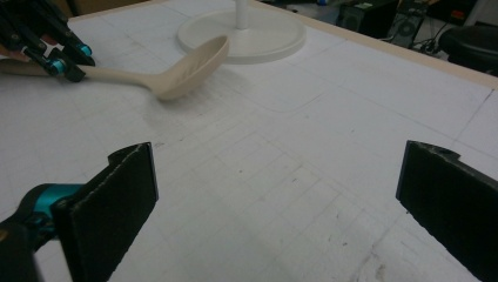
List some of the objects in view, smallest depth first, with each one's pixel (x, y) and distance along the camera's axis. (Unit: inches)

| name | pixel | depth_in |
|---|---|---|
| white round stand | [256, 35] | 15.6 |
| black chair | [475, 47] | 34.5 |
| black computer tower | [409, 19] | 54.2 |
| black computer tower | [372, 18] | 56.8 |

